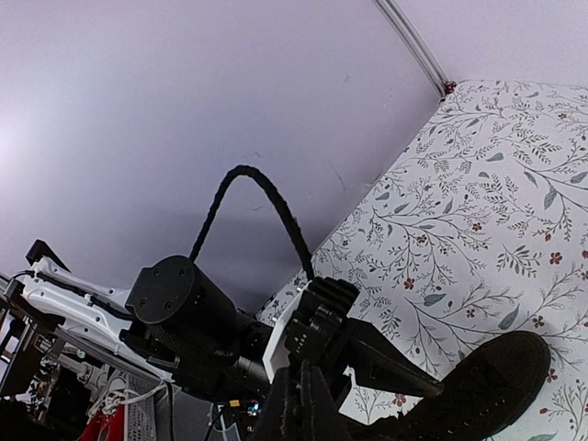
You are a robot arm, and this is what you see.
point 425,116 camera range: 69.7 centimetres
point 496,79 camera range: 51.5 centimetres
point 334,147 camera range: 65.1 centimetres
